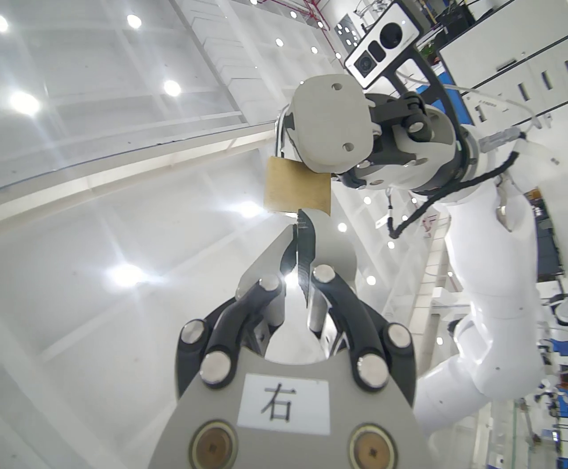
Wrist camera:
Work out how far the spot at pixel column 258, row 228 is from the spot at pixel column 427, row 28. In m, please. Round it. About 2.99 meters.
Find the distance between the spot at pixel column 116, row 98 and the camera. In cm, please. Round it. About 237 centimeters from the camera.
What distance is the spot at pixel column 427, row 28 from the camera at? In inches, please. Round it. The depth is 6 inches.
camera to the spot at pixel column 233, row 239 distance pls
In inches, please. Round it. About 110 inches from the camera.
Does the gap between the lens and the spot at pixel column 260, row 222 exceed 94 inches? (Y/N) Y
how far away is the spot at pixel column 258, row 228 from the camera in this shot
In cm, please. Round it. Somewhere near 309 centimeters.
